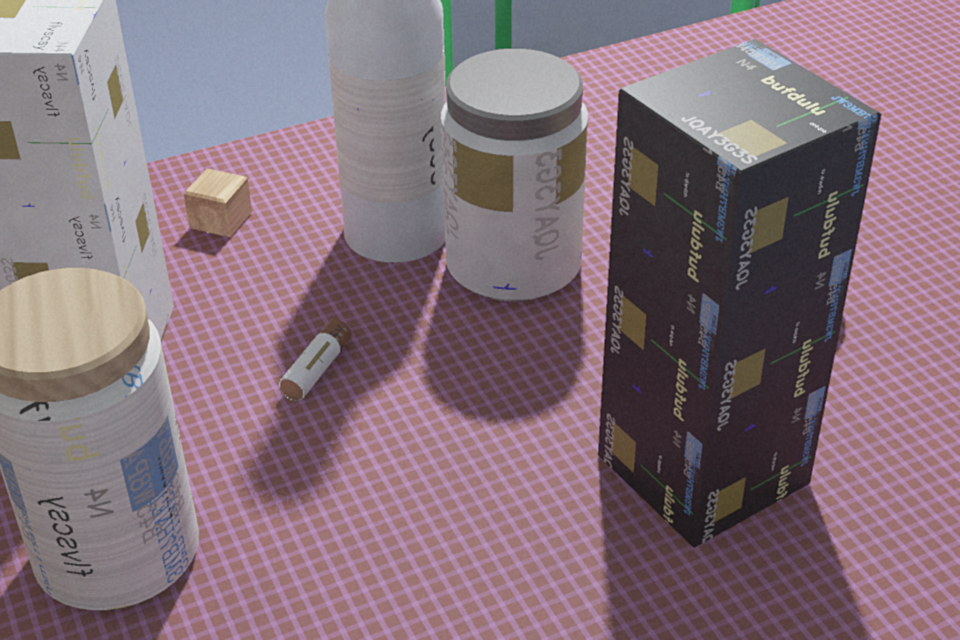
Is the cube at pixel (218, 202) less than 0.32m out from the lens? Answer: nope
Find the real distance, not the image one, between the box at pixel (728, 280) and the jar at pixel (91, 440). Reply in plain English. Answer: About 0.248m, straight-line.
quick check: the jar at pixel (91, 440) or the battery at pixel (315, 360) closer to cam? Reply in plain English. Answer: The jar, by the look of it.
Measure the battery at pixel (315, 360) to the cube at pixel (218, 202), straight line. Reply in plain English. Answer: It's about 0.137m.
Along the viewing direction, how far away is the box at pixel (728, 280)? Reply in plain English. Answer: Depth: 0.538m.
